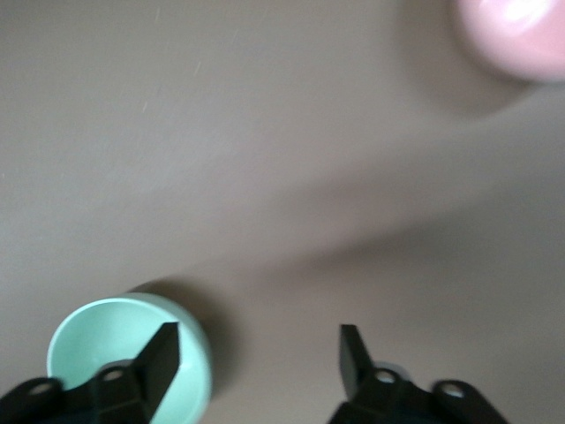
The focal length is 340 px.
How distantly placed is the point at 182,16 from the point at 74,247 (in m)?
0.231

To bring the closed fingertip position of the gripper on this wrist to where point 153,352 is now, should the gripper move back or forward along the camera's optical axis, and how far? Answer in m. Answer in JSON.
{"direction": "back", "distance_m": 0.037}

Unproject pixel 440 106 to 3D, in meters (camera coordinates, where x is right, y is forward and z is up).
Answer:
(0.129, 0.280, 0.088)

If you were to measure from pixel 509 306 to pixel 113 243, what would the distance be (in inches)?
14.49

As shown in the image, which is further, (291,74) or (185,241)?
(185,241)

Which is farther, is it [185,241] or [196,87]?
[185,241]

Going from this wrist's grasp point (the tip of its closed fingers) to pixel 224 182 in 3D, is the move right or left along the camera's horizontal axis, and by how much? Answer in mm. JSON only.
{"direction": "left", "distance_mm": 42}

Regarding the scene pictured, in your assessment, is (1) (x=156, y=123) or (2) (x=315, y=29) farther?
(1) (x=156, y=123)

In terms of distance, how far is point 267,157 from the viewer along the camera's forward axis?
29.7 cm

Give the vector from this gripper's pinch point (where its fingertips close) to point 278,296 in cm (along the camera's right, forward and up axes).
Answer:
(0.5, 15.3, -1.7)

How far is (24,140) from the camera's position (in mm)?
309

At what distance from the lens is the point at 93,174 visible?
0.310 meters

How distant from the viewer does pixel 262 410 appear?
0.337 metres

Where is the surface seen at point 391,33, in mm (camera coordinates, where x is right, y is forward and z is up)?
(86, 273, 145)

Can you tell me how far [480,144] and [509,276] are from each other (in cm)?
12.1

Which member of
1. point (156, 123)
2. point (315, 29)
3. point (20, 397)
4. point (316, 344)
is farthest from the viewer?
point (316, 344)

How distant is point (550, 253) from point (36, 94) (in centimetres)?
47.4

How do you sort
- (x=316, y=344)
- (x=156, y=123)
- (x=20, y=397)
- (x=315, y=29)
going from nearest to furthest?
(x=20, y=397), (x=315, y=29), (x=156, y=123), (x=316, y=344)

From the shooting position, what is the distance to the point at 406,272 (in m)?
0.306

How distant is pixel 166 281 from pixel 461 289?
271 millimetres

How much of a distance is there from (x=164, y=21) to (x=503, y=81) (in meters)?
0.284

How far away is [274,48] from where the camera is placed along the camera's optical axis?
283mm

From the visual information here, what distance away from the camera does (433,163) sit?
289 mm

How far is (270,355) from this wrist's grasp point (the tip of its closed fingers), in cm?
18.0

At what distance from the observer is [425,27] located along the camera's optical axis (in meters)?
0.270

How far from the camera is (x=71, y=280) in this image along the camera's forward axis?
1.076 ft

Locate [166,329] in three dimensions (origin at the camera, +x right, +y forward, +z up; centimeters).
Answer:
(-5.0, 14.3, -4.9)
